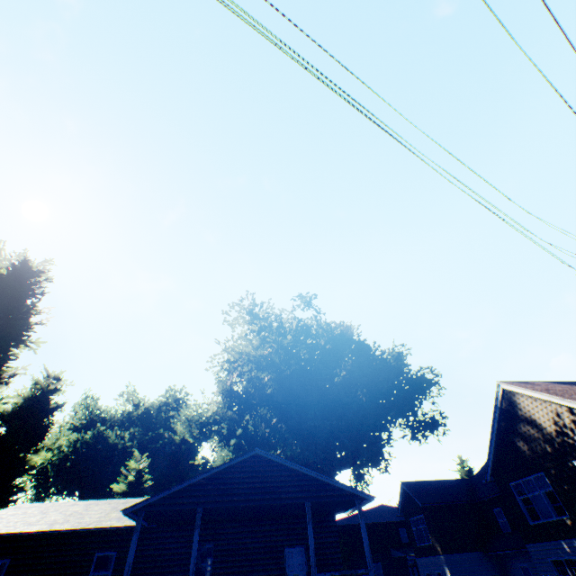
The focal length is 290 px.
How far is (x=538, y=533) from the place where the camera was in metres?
16.5

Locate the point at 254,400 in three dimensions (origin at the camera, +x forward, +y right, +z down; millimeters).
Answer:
(28266, -3312, 10997)

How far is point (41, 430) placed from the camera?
36625mm

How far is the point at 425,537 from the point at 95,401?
61.8m

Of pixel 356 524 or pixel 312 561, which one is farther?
pixel 356 524

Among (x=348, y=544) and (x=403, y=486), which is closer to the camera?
(x=403, y=486)

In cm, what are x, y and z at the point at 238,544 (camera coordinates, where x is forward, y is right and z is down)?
(1602, -278, 1429)

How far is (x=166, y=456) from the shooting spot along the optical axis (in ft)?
172

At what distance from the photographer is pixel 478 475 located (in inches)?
1181

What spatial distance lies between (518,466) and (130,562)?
21.6m

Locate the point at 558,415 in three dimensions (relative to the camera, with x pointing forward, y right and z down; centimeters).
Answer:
(1581, 1485, 699)

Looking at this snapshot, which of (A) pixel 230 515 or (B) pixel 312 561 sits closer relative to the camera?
(B) pixel 312 561

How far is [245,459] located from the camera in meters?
14.6

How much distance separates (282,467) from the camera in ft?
47.8

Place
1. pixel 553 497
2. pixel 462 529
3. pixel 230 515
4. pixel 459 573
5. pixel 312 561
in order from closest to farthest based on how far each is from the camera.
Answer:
pixel 312 561 → pixel 230 515 → pixel 553 497 → pixel 459 573 → pixel 462 529

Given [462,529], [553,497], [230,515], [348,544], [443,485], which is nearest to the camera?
[230,515]

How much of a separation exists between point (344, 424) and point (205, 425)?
15.4 m

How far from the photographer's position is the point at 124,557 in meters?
15.1

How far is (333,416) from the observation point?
3155cm

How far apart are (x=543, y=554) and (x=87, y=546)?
2503 cm

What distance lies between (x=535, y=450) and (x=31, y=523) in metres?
28.7

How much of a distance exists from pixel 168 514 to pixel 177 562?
4099 mm

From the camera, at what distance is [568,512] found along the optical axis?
15.1 meters
